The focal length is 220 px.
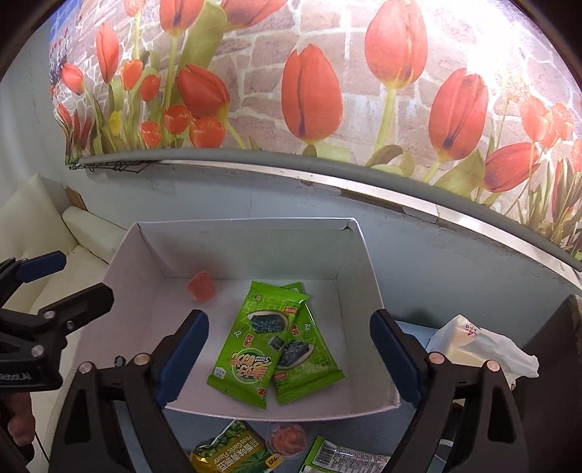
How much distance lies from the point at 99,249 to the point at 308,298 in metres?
0.780

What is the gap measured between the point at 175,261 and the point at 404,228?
32.9 cm

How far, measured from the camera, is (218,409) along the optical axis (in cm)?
20.4

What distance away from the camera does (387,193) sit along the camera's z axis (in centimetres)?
27.3

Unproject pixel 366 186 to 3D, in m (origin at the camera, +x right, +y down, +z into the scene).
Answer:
(0.107, -0.088, 0.281)

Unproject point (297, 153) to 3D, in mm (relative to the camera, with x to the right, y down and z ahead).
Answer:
(10, -103, 220)

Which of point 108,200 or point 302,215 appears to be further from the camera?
point 108,200

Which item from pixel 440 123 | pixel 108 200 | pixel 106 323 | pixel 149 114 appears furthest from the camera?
pixel 108 200

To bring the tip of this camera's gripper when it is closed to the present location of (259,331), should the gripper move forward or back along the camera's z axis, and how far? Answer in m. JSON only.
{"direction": "forward", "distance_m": 0.119}

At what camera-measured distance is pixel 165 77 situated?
0.190 meters

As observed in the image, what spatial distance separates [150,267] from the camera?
28.8 cm

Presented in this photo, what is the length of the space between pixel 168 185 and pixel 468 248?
0.539 meters

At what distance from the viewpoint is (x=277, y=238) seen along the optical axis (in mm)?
268

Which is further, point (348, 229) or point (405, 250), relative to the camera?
point (405, 250)

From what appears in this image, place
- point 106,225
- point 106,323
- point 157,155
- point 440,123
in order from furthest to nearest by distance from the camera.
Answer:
1. point 106,225
2. point 157,155
3. point 106,323
4. point 440,123

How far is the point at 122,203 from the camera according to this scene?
508mm

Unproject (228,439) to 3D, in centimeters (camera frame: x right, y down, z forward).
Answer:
(-6.3, 20.4, 17.2)

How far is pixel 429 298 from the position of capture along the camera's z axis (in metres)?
0.341

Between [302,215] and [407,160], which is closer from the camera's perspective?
[407,160]

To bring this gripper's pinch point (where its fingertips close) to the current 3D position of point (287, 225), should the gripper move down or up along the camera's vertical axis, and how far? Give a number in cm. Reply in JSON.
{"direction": "up", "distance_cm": 6.6}

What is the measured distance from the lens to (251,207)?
0.358m

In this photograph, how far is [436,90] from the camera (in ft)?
0.413

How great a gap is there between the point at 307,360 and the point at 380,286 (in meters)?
0.202

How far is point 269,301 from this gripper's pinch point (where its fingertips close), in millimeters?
149

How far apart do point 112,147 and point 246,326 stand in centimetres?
39.5

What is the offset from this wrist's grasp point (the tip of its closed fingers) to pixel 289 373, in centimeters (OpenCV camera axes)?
(0.1, 10.1, 9.6)

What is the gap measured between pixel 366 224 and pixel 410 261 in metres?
0.096
